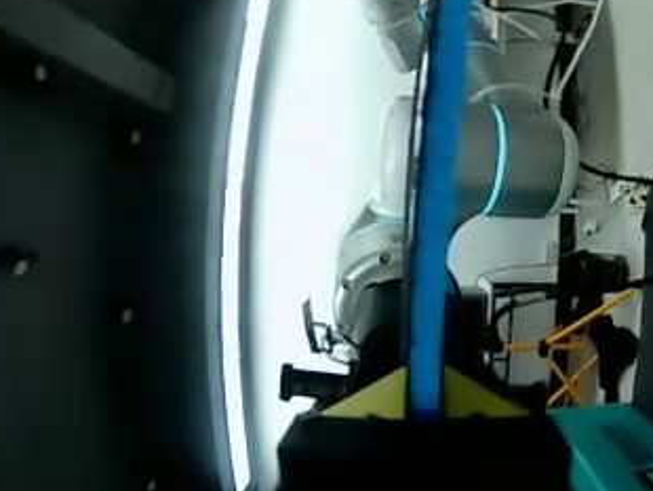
Where along the depth axis is the point at [241, 135], counting from the camera?
Options: 6.74 meters | 3.06 meters
3.06 meters
What depth does the camera see the point at [249, 473] at?
Options: 3.44 meters | 5.82 meters
3.44 meters
Would the insole at [437, 140] be farther from the viewpoint than the point at [559, 283]?
Options: No | Yes
No
